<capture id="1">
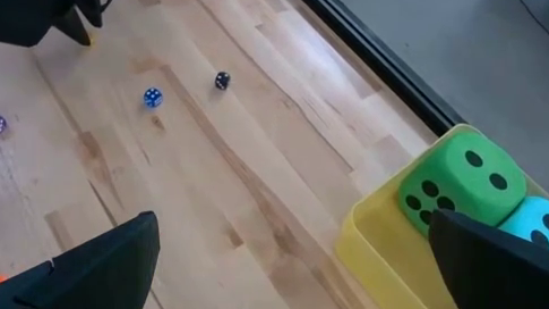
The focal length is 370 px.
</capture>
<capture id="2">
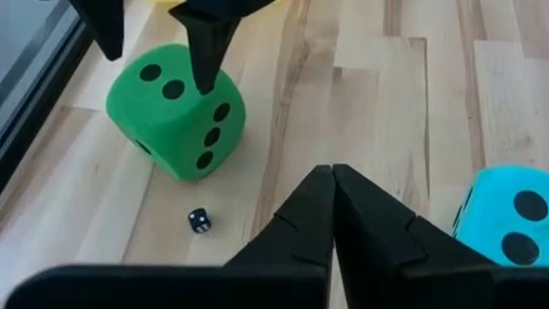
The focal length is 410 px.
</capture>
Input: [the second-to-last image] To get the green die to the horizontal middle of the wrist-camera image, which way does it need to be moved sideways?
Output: Left
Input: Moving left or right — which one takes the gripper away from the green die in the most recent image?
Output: Right
